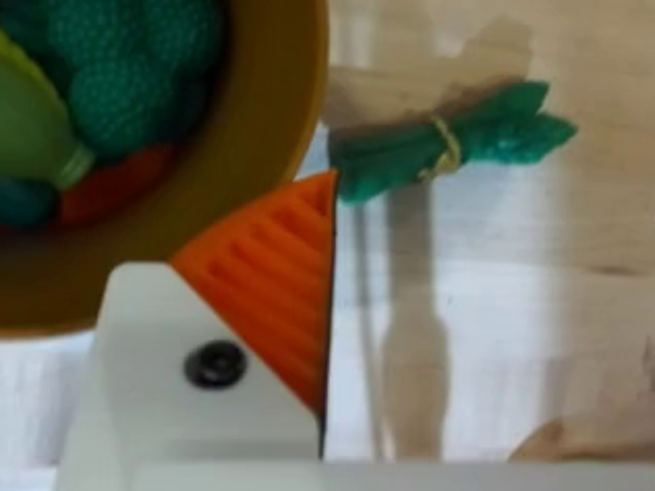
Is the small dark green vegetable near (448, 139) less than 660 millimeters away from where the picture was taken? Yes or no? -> yes
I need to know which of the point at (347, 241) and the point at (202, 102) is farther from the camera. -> The point at (347, 241), by depth.
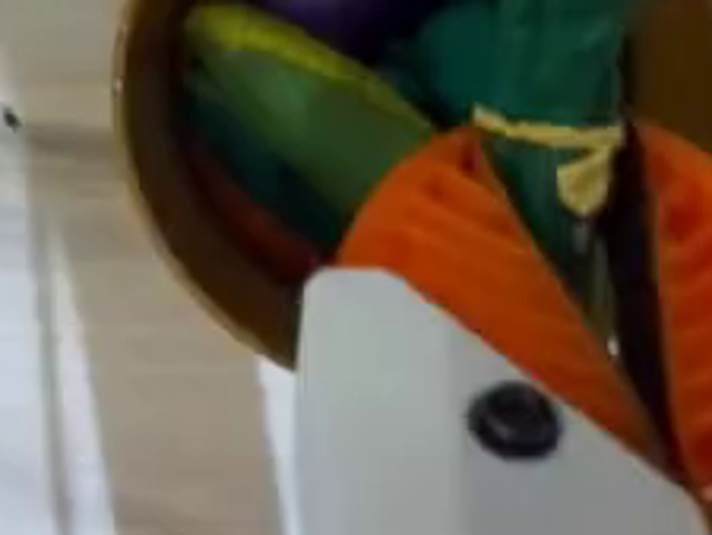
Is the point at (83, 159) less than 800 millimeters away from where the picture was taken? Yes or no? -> yes
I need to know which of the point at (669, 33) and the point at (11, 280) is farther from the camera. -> The point at (11, 280), by depth.
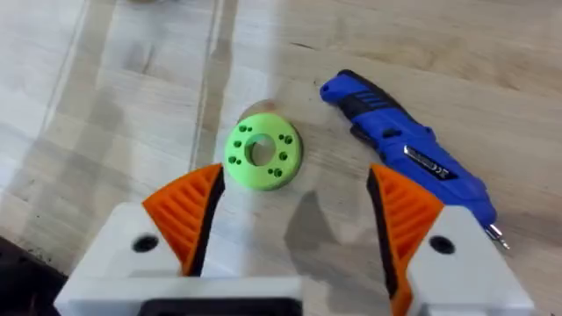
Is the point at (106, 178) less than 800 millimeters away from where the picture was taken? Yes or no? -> yes
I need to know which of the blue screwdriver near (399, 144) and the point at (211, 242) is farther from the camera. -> The point at (211, 242), by depth.
